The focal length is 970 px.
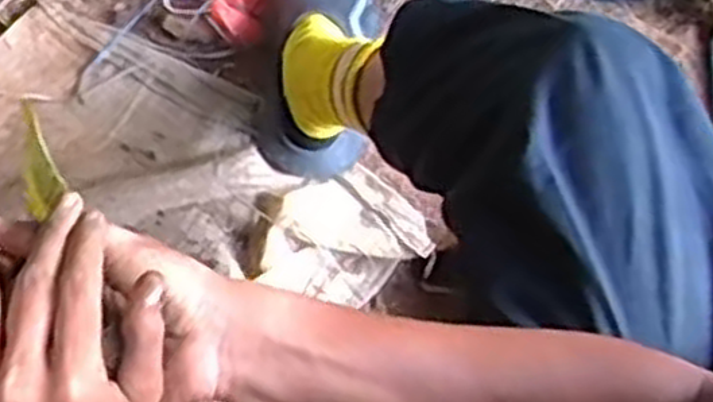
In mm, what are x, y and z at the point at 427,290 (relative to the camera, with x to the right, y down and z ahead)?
(67, 85, 964)

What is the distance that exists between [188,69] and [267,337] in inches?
25.79

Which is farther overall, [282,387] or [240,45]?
[240,45]

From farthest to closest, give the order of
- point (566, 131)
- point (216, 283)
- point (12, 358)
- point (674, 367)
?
point (566, 131) > point (674, 367) > point (216, 283) > point (12, 358)

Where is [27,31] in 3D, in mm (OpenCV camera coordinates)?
(-370, -190, 1054)

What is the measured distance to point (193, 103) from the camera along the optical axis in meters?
1.041

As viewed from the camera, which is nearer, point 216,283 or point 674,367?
point 216,283

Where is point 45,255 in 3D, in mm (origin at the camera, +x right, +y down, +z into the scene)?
(-135, 24, 414)

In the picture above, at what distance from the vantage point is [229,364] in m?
0.451

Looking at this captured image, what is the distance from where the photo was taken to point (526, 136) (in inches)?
22.24

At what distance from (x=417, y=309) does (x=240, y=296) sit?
528 mm

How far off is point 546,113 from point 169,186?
1.612 feet

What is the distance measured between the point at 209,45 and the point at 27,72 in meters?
0.204

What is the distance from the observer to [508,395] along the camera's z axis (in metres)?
0.475

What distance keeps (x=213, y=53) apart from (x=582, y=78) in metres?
0.589

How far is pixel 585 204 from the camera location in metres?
0.553

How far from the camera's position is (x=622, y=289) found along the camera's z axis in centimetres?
54.7

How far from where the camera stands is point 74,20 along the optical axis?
107.8cm

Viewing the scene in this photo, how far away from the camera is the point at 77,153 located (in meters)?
0.986

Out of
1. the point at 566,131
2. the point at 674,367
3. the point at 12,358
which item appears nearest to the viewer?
the point at 12,358

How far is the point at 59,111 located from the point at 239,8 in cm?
23.6

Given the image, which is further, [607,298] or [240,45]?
[240,45]

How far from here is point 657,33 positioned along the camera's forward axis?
1.147 m
